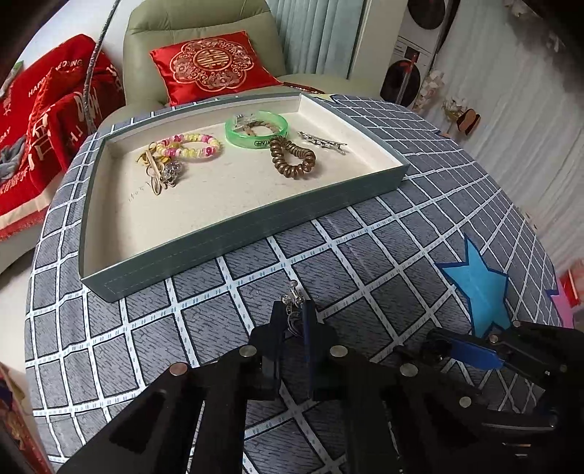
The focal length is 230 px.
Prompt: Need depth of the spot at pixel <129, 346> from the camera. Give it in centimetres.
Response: 10.3 cm

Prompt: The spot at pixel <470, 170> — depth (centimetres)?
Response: 32.6 cm

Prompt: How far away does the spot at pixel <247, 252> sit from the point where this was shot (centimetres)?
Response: 15.4 cm

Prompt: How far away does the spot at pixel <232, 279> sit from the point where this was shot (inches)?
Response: 5.5 in

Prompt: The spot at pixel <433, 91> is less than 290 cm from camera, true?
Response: Yes

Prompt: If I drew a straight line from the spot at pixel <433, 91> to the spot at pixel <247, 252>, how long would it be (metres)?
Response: 2.246 m

